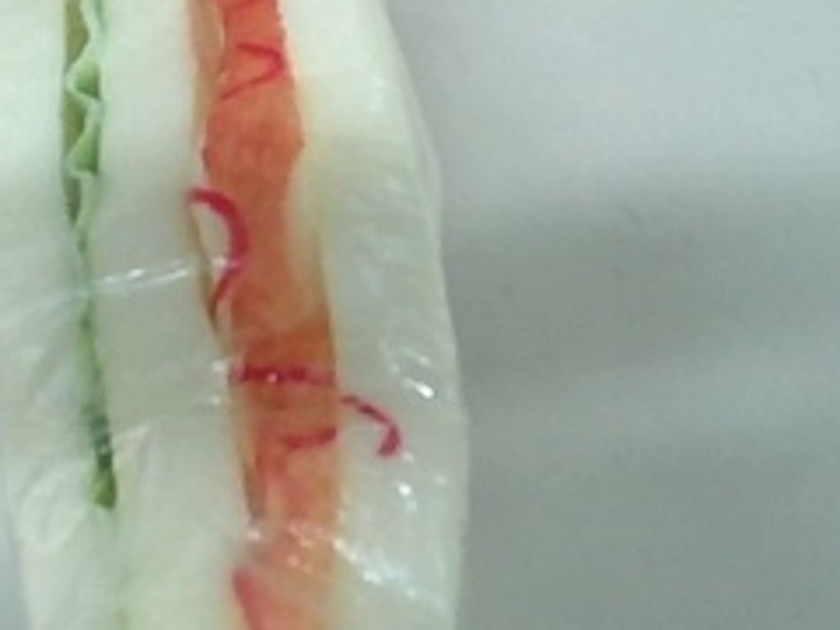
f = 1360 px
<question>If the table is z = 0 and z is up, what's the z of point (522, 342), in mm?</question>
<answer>0 mm.</answer>
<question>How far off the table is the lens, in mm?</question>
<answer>252 mm.</answer>
